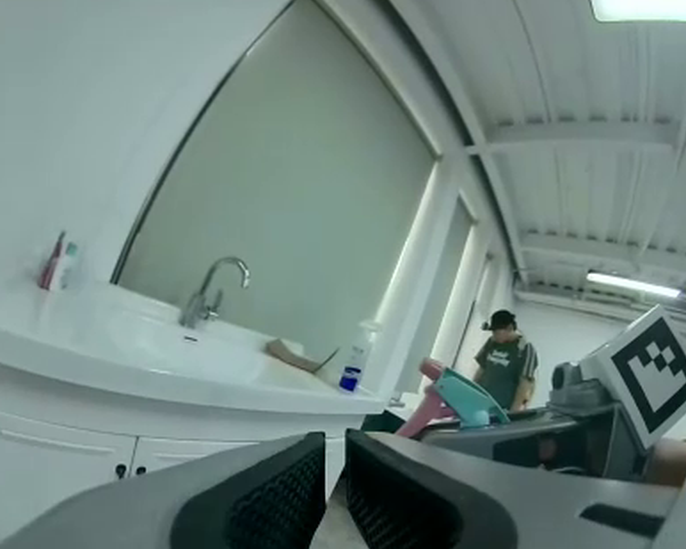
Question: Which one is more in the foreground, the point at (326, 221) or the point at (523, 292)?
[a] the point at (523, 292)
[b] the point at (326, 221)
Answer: b

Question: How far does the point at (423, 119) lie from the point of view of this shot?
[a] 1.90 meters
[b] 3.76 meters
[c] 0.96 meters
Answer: a

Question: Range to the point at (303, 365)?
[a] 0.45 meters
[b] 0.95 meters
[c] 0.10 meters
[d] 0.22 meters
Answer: b

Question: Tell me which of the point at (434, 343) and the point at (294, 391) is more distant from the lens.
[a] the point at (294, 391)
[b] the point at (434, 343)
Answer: b

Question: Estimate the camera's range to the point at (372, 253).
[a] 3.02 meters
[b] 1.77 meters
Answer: b

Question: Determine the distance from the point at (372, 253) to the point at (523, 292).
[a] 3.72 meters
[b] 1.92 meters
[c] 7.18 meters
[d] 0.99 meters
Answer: a

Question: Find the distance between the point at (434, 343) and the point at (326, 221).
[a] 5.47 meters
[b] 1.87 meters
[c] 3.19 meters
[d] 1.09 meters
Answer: b

